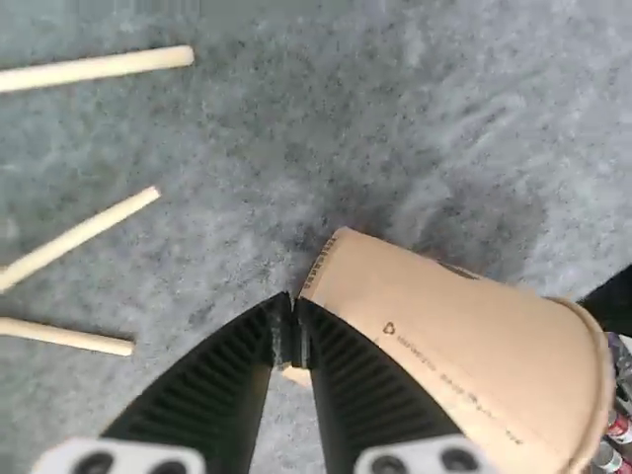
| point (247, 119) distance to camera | 15.8 cm |
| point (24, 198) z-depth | 15.4 cm |
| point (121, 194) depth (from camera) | 15.8 cm |
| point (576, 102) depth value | 17.5 cm |
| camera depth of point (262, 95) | 15.7 cm |
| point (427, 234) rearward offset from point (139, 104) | 2.9 cm |
